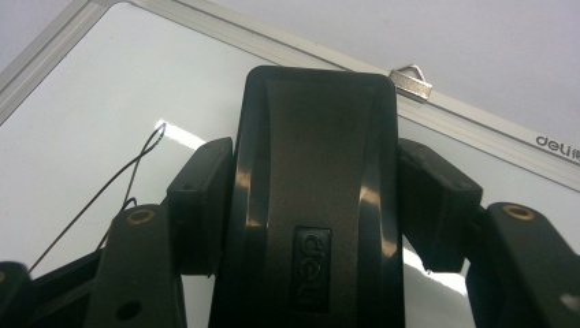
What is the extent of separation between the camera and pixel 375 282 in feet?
0.232

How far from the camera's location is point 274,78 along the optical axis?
0.089 meters

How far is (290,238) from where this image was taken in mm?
73

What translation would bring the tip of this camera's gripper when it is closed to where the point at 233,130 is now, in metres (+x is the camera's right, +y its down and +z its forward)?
(-0.032, -0.020, 0.009)

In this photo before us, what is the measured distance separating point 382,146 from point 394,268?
0.032 meters

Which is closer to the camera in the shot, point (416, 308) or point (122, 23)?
point (416, 308)

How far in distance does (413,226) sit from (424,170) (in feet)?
0.051

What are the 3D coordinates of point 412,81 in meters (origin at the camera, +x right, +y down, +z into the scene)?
(0.052, -0.035, 0.126)

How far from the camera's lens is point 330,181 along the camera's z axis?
0.078m

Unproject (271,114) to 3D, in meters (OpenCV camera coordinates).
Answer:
(-0.005, -0.014, 0.085)

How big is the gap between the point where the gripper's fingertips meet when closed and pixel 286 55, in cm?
5.8

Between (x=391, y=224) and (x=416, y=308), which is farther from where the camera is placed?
(x=416, y=308)

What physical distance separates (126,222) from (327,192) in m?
0.047

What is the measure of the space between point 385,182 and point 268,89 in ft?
0.139

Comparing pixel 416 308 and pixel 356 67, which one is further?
pixel 356 67

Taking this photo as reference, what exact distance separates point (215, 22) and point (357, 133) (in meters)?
0.096

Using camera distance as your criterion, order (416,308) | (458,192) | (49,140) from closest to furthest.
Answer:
(458,192) → (416,308) → (49,140)

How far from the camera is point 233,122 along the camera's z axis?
4.82 inches

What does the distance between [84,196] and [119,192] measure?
0.014 meters

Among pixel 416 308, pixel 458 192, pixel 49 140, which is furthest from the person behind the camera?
pixel 49 140

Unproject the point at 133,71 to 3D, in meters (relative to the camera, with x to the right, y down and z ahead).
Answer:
(-0.070, -0.041, 0.133)

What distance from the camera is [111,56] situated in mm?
136

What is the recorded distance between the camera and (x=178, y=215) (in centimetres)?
6.7

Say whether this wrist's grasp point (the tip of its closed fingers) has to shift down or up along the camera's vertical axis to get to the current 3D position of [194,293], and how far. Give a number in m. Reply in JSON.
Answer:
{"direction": "down", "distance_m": 0.036}

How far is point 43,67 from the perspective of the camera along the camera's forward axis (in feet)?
0.437

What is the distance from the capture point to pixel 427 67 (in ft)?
0.470

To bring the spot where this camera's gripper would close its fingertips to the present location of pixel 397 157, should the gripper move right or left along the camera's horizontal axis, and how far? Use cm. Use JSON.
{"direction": "right", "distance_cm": 2.1}
